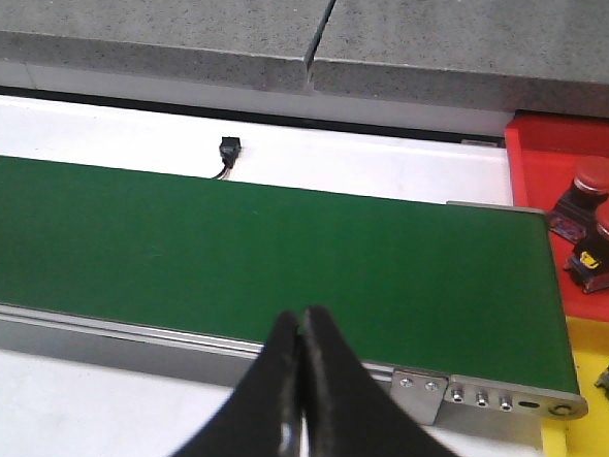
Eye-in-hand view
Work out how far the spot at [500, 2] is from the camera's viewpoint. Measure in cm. I'd say 60.2 cm.
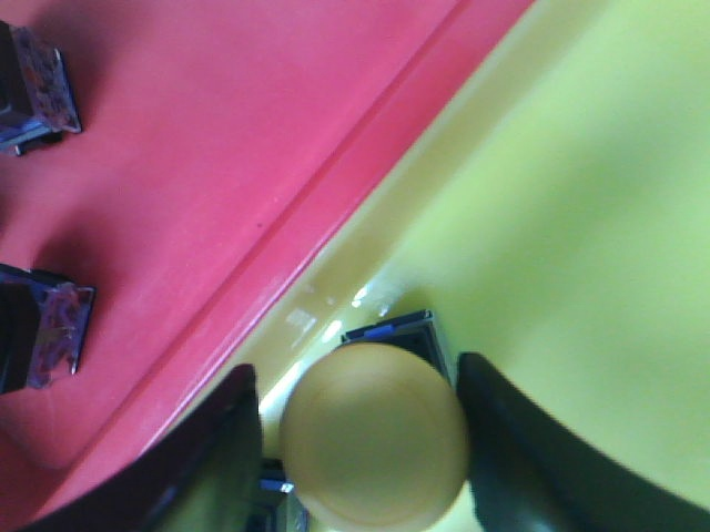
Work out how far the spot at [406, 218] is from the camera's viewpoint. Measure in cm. I'd say 18.3 cm.
